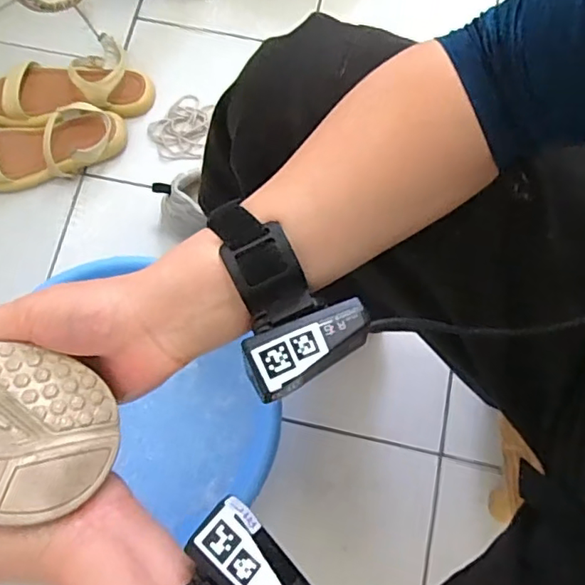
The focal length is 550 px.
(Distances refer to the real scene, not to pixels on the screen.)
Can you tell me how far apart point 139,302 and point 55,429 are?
7.8 centimetres

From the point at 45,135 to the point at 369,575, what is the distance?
2.570 feet

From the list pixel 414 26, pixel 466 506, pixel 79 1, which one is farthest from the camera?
pixel 414 26

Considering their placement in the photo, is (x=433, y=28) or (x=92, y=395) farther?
(x=433, y=28)

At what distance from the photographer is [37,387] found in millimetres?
288

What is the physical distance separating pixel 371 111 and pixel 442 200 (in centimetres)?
6.5

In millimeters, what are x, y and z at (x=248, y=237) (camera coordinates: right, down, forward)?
(-23, -29, 286)

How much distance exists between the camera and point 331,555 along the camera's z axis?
2.498 feet

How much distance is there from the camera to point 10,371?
0.942 ft

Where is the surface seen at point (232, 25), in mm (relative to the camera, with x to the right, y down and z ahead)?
(-104, -463, 938)

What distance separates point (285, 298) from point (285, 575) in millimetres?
138

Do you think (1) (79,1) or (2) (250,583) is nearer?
(2) (250,583)

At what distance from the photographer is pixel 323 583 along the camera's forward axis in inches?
29.27

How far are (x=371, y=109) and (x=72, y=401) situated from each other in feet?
0.72

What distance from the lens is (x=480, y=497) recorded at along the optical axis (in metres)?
0.76

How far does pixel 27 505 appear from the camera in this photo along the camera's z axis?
266mm

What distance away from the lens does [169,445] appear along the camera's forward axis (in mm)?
728

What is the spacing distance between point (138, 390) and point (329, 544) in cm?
54.8

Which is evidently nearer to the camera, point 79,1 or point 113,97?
point 113,97

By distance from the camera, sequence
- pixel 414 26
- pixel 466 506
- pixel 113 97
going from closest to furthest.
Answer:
pixel 466 506 < pixel 113 97 < pixel 414 26

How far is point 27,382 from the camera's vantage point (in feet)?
0.94

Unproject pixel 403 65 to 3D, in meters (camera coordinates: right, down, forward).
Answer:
(0.060, -0.121, 0.293)

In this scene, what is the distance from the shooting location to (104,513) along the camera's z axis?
0.29 m
